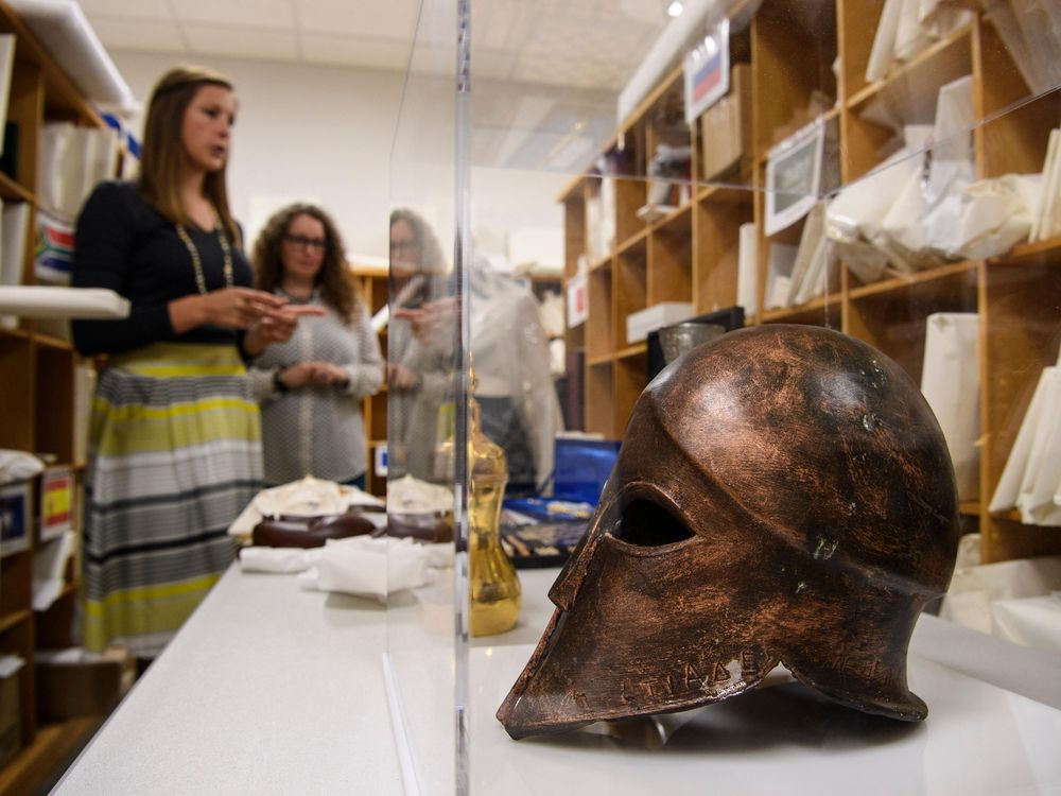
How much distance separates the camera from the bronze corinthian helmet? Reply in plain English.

The depth of the bronze corinthian helmet is 603 mm.

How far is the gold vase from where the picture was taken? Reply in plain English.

The camera sees the gold vase at a depth of 834 mm.

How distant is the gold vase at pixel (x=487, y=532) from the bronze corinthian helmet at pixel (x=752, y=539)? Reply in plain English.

The distance separating the bronze corinthian helmet at pixel (x=752, y=539) and the gold vase at pixel (x=487, y=532) is roughly 288 mm.

